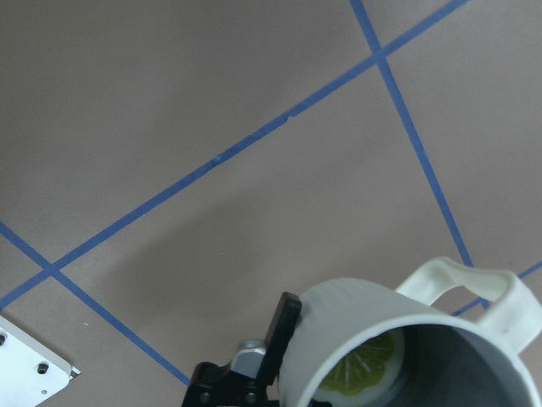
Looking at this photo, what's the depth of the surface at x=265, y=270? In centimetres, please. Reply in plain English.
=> It's 49.1 cm away.
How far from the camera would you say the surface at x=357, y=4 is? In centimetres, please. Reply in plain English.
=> 37.6 cm, roughly.
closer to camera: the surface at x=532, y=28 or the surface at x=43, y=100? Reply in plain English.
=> The surface at x=43, y=100 sits closer.
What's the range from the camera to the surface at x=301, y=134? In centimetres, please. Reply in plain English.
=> Estimated at 42.1 cm.
